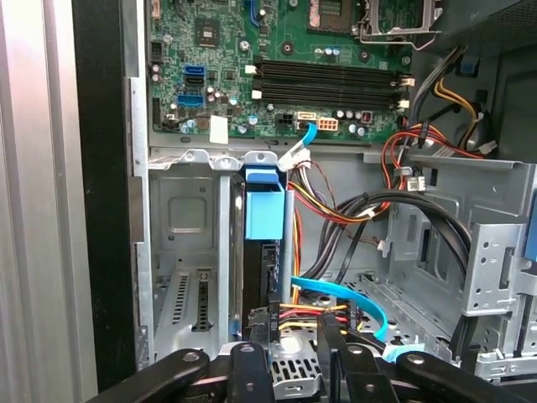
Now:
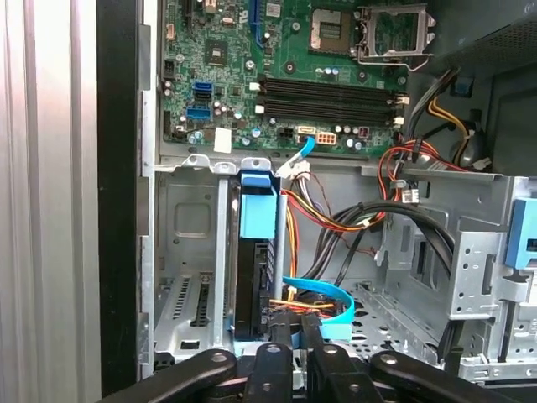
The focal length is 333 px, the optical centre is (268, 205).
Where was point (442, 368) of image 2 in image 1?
[459, 365]
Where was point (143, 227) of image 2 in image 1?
[138, 232]
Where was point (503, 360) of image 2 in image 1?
[519, 354]
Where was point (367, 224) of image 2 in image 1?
[372, 215]
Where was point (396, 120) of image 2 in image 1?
[401, 103]
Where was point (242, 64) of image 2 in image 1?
[236, 44]
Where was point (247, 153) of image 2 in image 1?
[244, 142]
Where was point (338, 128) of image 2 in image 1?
[340, 113]
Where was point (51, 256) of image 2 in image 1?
[37, 257]
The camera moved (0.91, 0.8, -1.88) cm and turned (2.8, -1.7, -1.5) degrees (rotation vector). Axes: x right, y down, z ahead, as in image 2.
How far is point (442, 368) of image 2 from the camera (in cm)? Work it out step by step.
Match in image 1: (459, 365)
Lens distortion: small
Corrected for the turn = (459, 365) rotated by (-2.8, 1.7, 1.5) degrees = (473, 394)
Disparity in x = 473 - 442 = 31 px
Pixels from centre = 473 - 268 = 205 px
Depth = (focal length * move right - pixels from centre * move ahead) / disparity = (333 * 0.91 - 205 * (-1.88)) / 31 = (303.03 - (-385.4)) / 31 = 688.43 / 31 = 22.2 cm
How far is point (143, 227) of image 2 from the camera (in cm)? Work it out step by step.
Match in image 1: (138, 232)
Lens distortion: small
Corrected for the turn = (138, 232) rotated by (-2.8, 1.7, 1.5) degrees = (148, 245)
Disparity in y = 245 - 227 = 18 px
Pixels from centre = 245 - 205 = 40 px
Depth = (focal length * move down - pixels from centre * move ahead) / disparity = (333 * 0.8 - 40 * (-1.88)) / 18 = (266.4 - (-75.2)) / 18 = 341.6 / 18 = 19.0 cm
